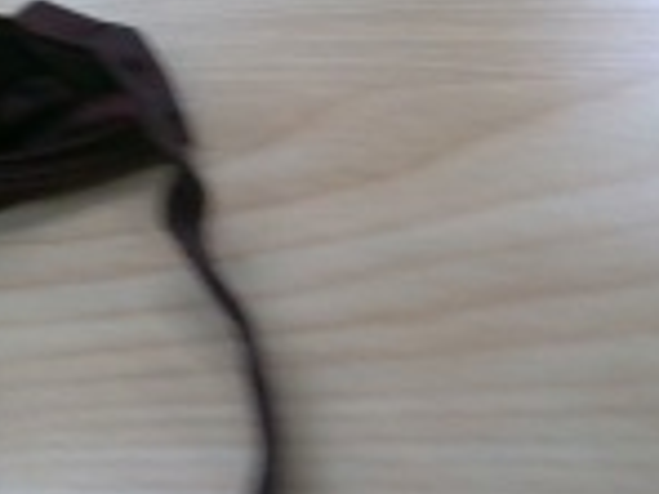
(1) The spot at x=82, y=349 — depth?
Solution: approx. 0.162 metres
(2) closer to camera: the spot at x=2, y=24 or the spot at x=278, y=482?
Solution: the spot at x=278, y=482
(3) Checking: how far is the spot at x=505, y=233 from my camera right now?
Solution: approx. 0.159 metres
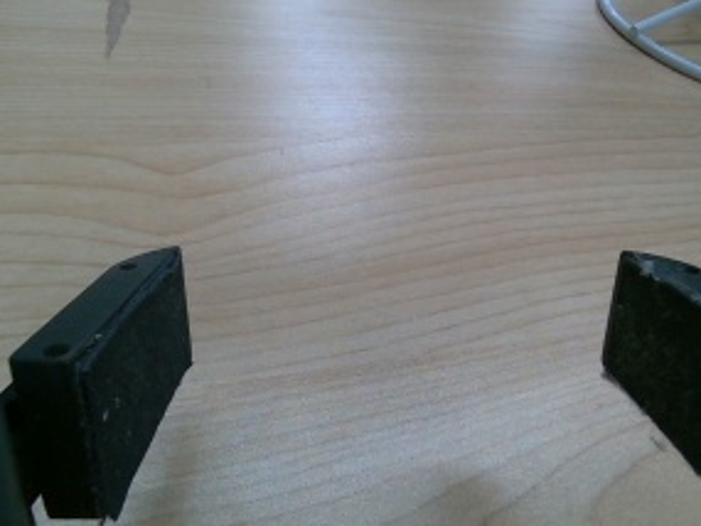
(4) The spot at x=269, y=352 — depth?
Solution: approx. 0.128 metres
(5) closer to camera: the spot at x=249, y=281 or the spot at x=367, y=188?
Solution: the spot at x=249, y=281
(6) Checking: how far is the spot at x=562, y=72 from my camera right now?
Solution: approx. 0.242 metres
